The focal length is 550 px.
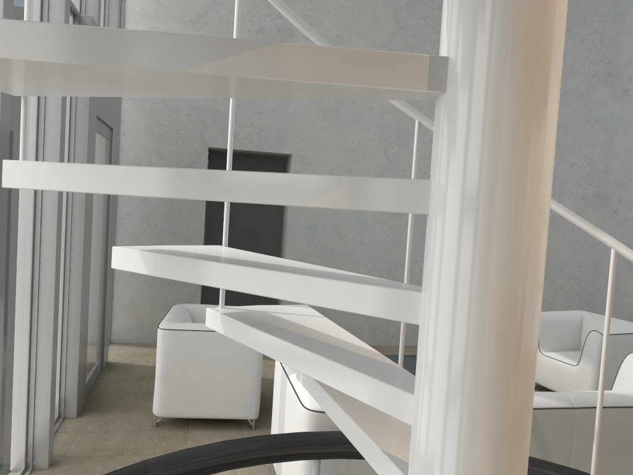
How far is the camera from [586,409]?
102 inches

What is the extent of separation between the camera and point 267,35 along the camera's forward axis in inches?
229

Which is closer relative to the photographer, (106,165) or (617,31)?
(106,165)

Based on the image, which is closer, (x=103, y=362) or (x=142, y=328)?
(x=103, y=362)

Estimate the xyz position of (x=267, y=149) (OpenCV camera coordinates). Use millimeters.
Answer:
(-529, -942, 5906)

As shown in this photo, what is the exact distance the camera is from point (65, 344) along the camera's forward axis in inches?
145

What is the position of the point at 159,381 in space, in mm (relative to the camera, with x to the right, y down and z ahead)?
(-1038, 948, 3615)

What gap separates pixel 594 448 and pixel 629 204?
6115 mm

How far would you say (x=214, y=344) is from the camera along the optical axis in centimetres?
364

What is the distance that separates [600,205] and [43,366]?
6413mm

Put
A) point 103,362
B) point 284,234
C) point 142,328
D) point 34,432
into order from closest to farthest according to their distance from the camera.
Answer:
point 34,432 < point 103,362 < point 142,328 < point 284,234

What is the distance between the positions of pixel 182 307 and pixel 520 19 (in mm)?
3768

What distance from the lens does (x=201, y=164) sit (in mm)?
5770

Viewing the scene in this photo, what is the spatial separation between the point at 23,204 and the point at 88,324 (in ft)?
5.54

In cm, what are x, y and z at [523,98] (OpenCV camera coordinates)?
(32, -21, 84)

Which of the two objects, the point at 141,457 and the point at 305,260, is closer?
the point at 141,457

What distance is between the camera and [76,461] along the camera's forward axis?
3.15 m

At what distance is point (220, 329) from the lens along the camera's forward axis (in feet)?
5.46

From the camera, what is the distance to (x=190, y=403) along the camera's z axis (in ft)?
11.9

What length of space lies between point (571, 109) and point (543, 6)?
6.54m

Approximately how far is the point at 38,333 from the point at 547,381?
4.04m

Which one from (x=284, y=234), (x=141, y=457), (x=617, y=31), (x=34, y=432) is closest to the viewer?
(x=34, y=432)

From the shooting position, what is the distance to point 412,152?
625cm
